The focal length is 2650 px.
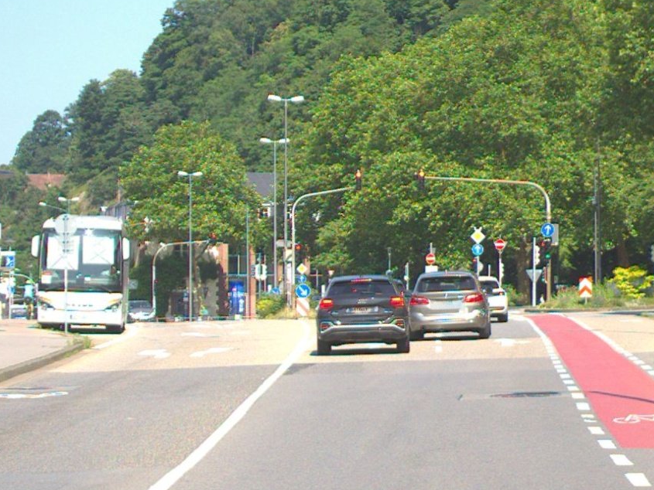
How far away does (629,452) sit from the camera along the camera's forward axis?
22.8 m

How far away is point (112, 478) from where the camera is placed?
66.0 feet

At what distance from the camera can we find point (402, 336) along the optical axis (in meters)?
49.7

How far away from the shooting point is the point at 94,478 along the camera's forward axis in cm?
2034

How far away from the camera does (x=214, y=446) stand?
24333 millimetres

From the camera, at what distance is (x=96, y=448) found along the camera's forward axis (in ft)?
80.8

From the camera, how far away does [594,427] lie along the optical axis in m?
25.8

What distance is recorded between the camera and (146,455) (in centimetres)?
2330
